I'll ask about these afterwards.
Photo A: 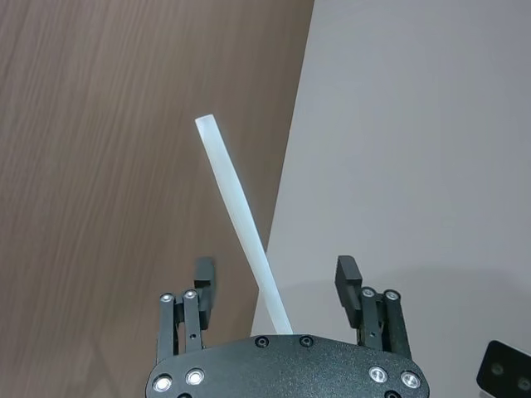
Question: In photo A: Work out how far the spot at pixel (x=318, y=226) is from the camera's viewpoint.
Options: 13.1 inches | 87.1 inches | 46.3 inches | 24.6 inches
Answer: 24.6 inches

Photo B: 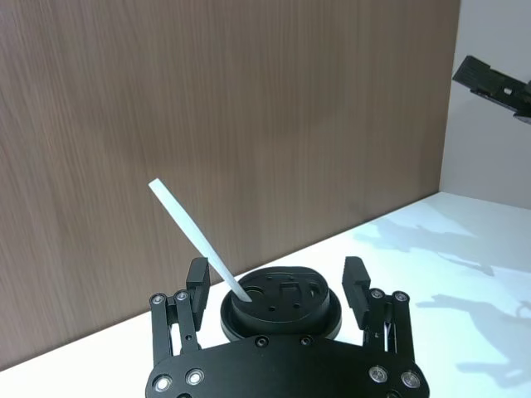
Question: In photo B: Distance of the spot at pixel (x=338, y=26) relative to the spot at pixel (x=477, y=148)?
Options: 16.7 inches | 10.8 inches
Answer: 16.7 inches

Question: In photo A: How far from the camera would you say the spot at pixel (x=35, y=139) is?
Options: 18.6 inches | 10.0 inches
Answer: 10.0 inches

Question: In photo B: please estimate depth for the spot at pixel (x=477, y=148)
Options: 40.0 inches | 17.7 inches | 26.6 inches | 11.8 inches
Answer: 26.6 inches

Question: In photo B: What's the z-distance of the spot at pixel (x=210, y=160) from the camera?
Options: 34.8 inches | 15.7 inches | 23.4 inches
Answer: 15.7 inches

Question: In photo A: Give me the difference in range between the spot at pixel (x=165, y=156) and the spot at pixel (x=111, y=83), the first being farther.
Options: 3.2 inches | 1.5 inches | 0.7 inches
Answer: 3.2 inches

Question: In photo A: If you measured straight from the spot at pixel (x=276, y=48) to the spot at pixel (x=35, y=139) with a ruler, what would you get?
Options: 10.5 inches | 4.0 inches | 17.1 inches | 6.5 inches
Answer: 17.1 inches

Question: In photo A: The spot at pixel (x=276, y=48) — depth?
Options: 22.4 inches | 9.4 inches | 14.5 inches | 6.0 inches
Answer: 22.4 inches

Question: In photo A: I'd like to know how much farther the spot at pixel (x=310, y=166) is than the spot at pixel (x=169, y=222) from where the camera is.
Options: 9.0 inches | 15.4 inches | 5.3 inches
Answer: 9.0 inches

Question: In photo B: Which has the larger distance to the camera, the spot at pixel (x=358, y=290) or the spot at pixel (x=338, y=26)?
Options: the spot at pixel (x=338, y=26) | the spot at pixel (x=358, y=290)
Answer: the spot at pixel (x=338, y=26)

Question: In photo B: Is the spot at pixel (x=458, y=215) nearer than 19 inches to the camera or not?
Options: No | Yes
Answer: No

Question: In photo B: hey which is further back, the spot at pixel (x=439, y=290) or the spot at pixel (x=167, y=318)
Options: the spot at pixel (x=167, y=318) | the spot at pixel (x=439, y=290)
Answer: the spot at pixel (x=439, y=290)

